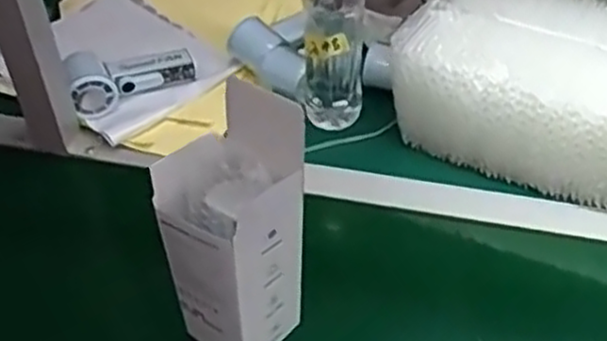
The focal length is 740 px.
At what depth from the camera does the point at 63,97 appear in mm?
841

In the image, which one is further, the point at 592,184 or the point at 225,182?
the point at 592,184

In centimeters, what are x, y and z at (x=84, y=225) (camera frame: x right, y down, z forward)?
(-24.5, 6.1, 86.0)

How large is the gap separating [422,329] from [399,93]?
0.412m

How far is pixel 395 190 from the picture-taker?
2.618 ft

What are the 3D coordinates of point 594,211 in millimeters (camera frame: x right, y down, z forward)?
(303, 43, 752)

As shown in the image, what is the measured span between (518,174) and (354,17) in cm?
24.1

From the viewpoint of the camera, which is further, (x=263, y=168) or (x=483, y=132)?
(x=483, y=132)

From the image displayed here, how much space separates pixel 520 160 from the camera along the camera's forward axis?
30.00 inches

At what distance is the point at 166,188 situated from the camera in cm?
55.8

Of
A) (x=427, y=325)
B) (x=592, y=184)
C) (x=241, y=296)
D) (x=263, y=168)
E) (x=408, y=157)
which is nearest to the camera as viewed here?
(x=263, y=168)

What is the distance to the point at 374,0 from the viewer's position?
1.612m

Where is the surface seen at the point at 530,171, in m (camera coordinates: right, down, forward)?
(0.239, 0.002, 0.764)

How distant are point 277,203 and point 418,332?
58.1cm

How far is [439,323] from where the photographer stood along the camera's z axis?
3.453 ft

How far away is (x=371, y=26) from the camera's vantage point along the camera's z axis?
36.42 inches

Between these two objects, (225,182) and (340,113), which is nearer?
(225,182)

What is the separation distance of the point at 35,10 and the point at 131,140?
16.8cm

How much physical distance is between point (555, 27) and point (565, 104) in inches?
4.88

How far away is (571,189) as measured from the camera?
0.755 m

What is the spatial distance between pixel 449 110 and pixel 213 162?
1.043 ft

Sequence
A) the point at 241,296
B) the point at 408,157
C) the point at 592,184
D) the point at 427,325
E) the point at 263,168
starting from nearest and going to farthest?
1. the point at 263,168
2. the point at 241,296
3. the point at 592,184
4. the point at 408,157
5. the point at 427,325

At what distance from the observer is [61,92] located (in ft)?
2.749
